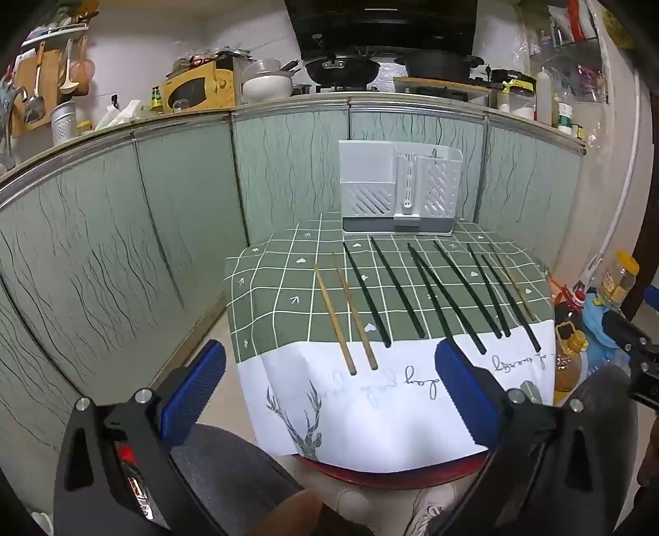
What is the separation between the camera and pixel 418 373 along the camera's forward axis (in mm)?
236

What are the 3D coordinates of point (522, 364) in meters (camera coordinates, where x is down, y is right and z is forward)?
(0.108, 0.228, 0.220)

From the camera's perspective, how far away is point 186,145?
0.619 metres

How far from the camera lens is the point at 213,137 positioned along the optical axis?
731 mm

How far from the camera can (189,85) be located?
84.0 centimetres

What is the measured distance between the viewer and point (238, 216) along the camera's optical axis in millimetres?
987

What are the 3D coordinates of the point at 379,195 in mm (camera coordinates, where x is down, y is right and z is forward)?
(-145, 94, 452)

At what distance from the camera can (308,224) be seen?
55.2cm

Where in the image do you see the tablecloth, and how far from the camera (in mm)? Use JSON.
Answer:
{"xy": [288, 284], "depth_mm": 370}

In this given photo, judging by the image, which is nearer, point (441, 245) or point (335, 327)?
point (335, 327)

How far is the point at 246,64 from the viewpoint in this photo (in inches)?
34.77

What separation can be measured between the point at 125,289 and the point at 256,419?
47.8 cm

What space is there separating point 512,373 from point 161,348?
2.741 feet

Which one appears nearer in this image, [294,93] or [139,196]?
[139,196]

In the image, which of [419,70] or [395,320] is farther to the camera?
[419,70]

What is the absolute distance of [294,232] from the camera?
0.516m

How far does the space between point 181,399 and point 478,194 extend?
90.3 cm

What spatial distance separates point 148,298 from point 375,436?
2.190 feet
